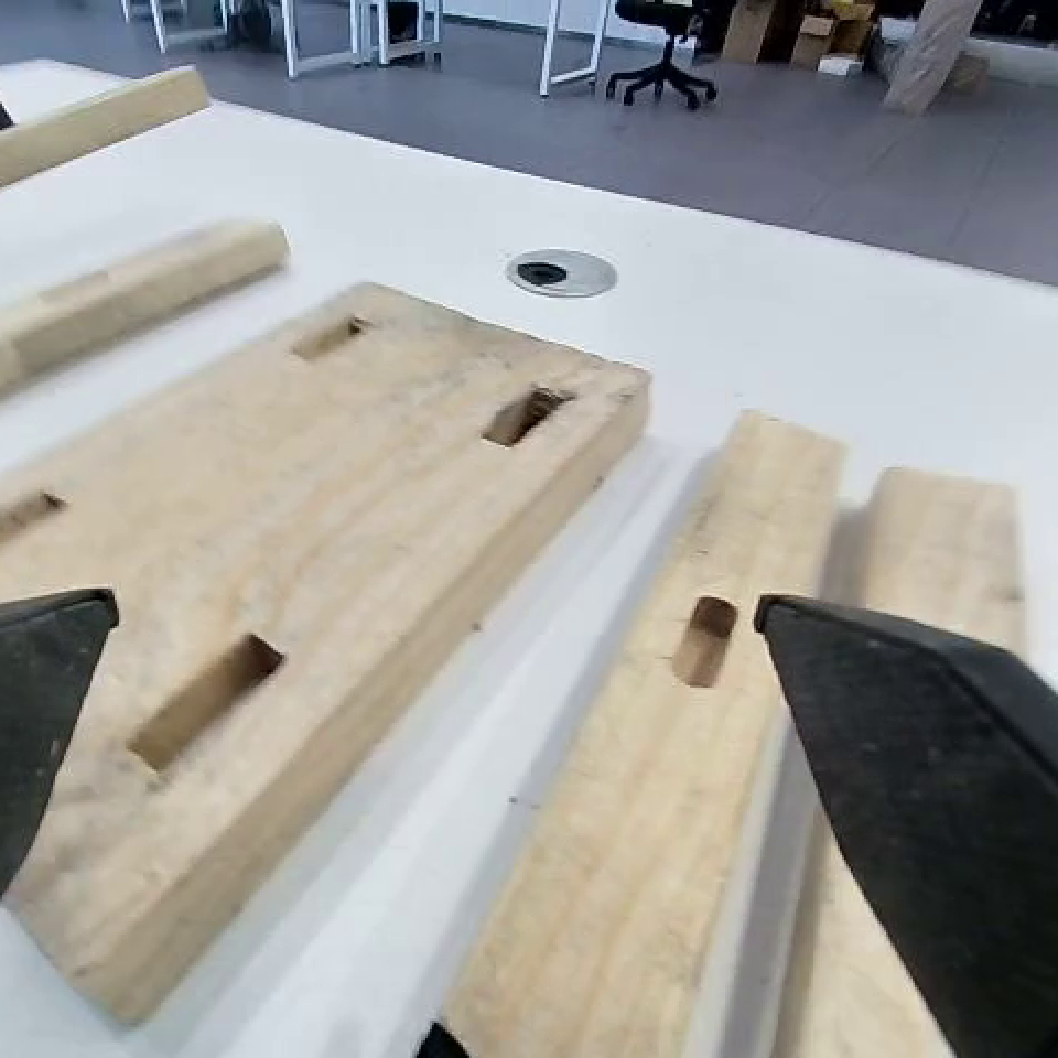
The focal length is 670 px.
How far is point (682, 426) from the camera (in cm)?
25.4
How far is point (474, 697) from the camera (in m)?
0.170
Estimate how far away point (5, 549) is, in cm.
17.8
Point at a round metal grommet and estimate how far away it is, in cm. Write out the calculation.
Pixel: (558, 274)
Opposite edges: (508, 273), (616, 273)
Size in pixels = 616 − 508 = 108 px
Physical size ≈ 5.8 cm
Distance = focal length × physical size / size in pixels = 670 × 5.8 / 108 = 36.0 cm
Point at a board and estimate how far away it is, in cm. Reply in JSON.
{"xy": [303, 519], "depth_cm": 18.4}
